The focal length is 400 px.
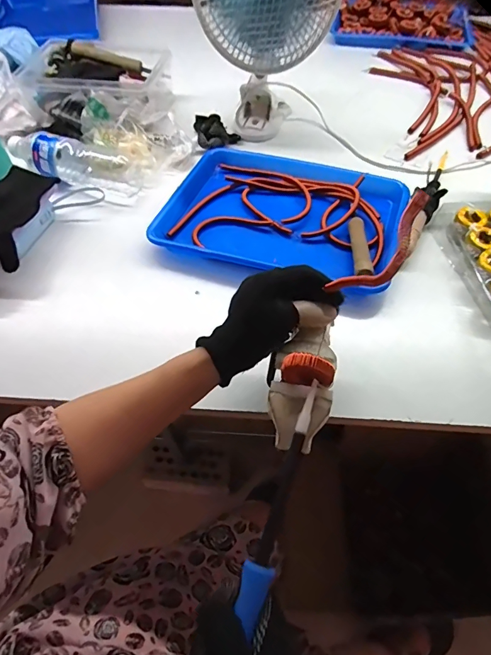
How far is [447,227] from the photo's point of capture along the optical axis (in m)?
0.590

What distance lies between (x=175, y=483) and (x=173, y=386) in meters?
0.786

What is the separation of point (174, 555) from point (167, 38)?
1.309 meters

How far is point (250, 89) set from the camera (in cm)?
76.4

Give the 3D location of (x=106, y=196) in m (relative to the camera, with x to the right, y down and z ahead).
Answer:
(-0.211, -0.195, 0.650)

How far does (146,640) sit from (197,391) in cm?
32.8

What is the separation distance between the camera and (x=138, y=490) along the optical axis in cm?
102.4

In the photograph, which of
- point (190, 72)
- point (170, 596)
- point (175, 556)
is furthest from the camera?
point (190, 72)

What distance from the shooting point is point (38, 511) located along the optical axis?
28.8cm

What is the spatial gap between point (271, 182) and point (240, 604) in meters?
0.590

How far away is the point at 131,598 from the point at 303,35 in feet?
2.718

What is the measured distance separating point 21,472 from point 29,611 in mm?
308

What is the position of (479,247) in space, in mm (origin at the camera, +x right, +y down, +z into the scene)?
(301, -100, 513)

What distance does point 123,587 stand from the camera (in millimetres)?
489

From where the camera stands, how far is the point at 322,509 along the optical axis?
0.864 meters

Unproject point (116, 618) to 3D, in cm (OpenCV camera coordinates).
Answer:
(-15.3, 34.7, 45.7)

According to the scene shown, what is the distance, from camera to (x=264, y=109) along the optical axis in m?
0.798

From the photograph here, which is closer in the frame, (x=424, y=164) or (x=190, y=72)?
(x=424, y=164)

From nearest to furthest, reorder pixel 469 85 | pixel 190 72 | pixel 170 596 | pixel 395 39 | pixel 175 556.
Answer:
1. pixel 170 596
2. pixel 175 556
3. pixel 469 85
4. pixel 395 39
5. pixel 190 72

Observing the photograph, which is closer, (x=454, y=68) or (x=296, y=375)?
(x=296, y=375)

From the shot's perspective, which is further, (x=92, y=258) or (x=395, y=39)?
(x=395, y=39)

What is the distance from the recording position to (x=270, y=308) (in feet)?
1.133

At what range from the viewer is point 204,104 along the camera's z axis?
90.3 centimetres
